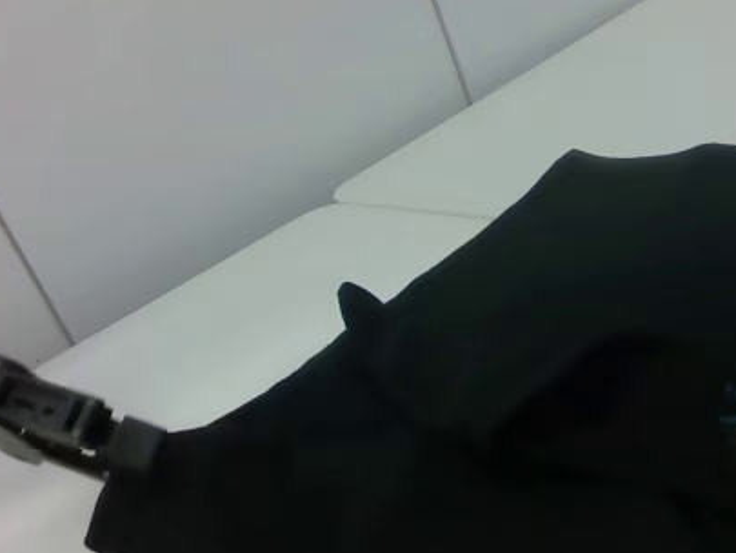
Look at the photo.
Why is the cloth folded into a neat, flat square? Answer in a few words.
It isn't; it's lying loosely bunched.
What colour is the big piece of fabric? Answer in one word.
Black
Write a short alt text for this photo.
Gripper beside dark cloth on a pale surface
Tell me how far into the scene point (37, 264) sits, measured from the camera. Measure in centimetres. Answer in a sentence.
I'd say 83.3 cm.
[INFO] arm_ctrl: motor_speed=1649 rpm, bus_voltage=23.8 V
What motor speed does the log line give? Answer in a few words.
1649 rpm
